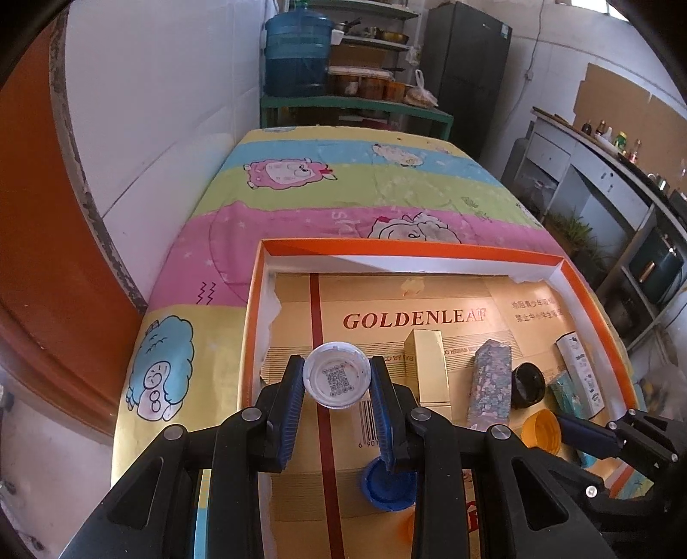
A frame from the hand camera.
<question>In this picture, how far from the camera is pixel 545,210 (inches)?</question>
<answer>42.6in</answer>
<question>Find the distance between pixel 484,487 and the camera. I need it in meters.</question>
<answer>0.054m</answer>
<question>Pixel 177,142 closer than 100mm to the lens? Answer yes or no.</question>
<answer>no</answer>
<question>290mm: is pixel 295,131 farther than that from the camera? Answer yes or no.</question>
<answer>yes</answer>
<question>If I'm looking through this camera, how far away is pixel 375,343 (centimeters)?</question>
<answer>16.2cm</answer>
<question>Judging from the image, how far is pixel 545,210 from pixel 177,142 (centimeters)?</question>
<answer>160.5cm</answer>
